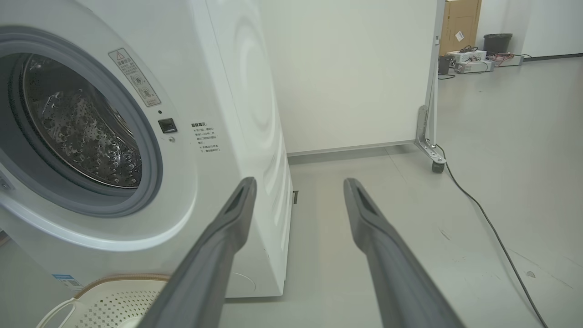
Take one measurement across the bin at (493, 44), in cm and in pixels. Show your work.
Physical span: about 29.2 cm
Endpoints: (483, 45), (509, 44)
Span in the image = sqrt((509 - 483)^2 + (45 - 44)^2) = 26 px
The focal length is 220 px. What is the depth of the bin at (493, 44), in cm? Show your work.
Depth = focal length * physical span / span in the image = 220 * 29.2 / 26 = 247.1 cm
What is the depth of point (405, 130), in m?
0.959
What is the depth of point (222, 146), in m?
0.332
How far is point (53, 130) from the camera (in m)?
0.476
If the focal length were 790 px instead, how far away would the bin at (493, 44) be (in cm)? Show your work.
Depth = focal length * physical span / span in the image = 790 * 29.2 / 26 = 887.2 cm
